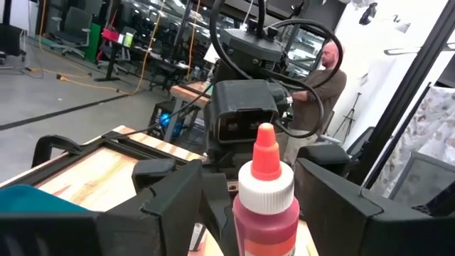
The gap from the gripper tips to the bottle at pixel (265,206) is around 1.8 cm.
